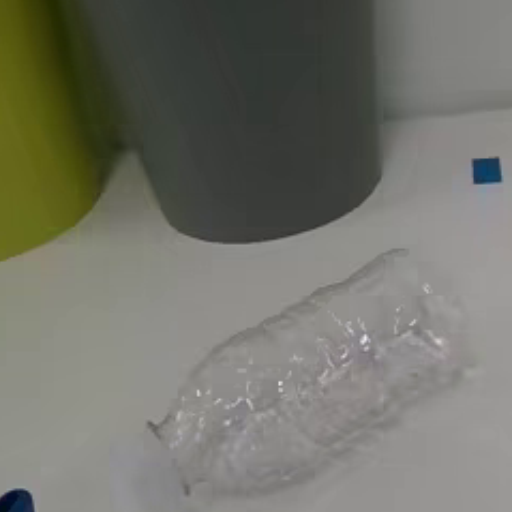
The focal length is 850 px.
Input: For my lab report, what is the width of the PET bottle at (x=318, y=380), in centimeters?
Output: 7.0 cm
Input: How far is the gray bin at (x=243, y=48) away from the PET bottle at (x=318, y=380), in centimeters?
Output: 19.7 cm
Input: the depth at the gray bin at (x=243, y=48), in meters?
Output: 0.460 m
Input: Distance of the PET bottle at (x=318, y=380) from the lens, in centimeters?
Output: 36.9 cm
